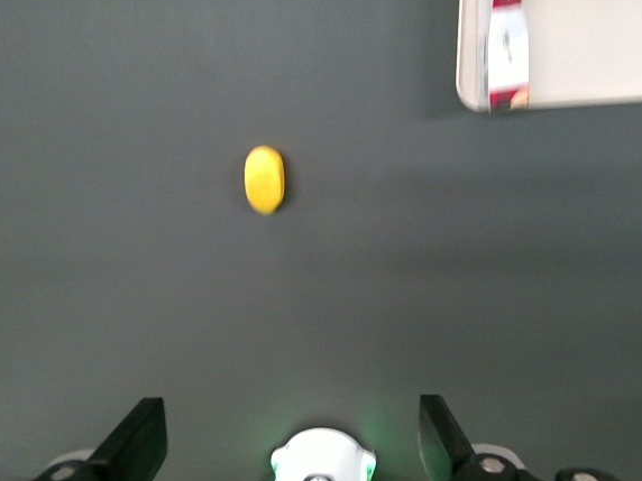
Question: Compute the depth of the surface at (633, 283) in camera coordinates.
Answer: 60.1 centimeters

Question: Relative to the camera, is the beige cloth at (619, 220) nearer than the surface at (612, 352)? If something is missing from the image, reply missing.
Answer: missing

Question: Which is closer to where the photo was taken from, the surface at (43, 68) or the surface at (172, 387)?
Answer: the surface at (43, 68)

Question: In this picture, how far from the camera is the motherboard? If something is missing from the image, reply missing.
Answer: missing

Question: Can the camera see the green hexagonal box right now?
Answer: no

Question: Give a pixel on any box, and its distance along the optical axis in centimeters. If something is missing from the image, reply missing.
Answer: (506, 51), 51.0 centimeters

